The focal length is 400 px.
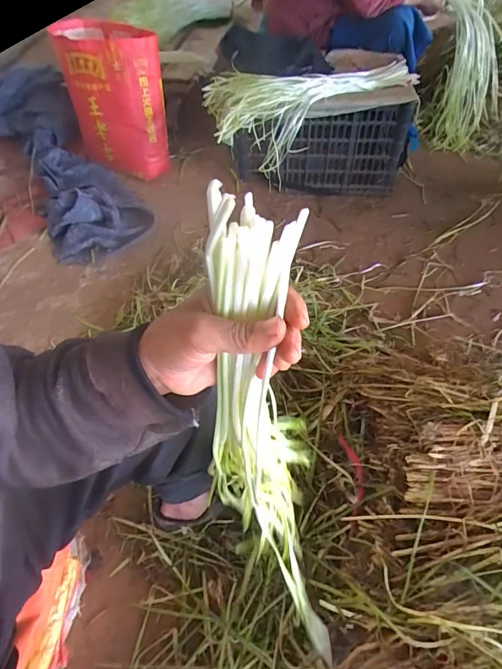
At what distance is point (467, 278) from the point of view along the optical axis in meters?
1.097

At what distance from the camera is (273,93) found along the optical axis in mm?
1041

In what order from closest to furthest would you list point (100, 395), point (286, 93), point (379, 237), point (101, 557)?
point (100, 395) < point (101, 557) < point (286, 93) < point (379, 237)

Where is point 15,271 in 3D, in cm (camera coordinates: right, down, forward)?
(-65.9, -17.7, 112.5)

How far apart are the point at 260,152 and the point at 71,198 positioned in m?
0.583

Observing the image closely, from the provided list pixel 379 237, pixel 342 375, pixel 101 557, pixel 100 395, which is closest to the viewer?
pixel 100 395

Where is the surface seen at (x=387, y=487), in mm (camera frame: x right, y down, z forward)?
(211, 236, 622)

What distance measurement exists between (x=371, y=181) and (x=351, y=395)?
0.774 metres

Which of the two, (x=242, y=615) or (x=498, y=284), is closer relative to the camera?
(x=242, y=615)

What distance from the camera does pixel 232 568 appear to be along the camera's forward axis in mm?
682

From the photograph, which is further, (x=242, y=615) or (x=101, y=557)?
(x=101, y=557)

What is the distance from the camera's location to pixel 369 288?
1.082m

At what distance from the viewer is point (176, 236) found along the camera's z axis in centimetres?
119.6

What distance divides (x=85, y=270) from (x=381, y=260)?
841 mm

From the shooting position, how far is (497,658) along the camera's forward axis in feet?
1.500

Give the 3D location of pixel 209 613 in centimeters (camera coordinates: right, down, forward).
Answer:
(-6.7, 45.2, 65.1)

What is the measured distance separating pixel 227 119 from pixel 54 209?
23.36 inches

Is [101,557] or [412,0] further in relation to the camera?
[412,0]

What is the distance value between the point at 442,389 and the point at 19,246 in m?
1.174

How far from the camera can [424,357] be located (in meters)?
0.835

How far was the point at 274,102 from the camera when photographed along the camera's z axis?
105.5 centimetres

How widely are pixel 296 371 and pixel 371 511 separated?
344mm

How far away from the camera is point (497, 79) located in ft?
4.629
